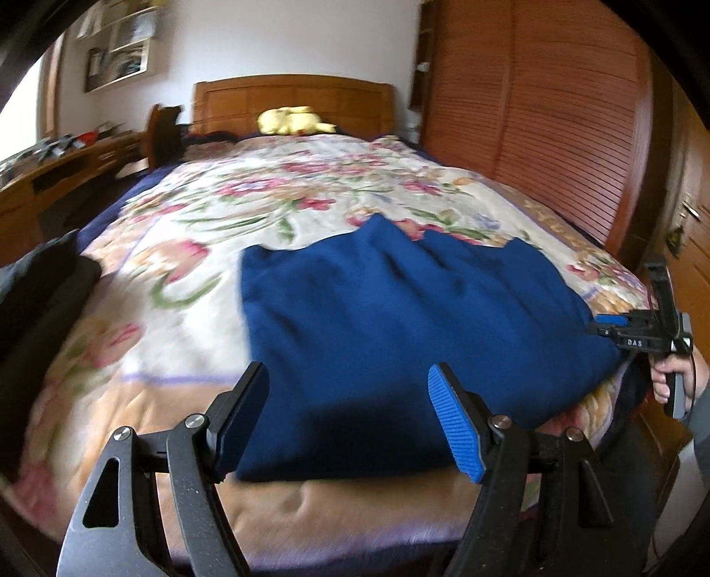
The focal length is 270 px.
Find a large dark blue garment. Give the pixel, then the depth in centimeters. It may not be in the frame, in which case answer "unknown". Answer: 400,311, 25.8 cm
Locate the floral bed blanket and estimate the distance from the camera (centimeters). It may not be in the frame, in which case answer "unknown". Answer: 178,249, 38.0 cm
Do you have the yellow plush toy in sight? (yes/no) Answer: Yes
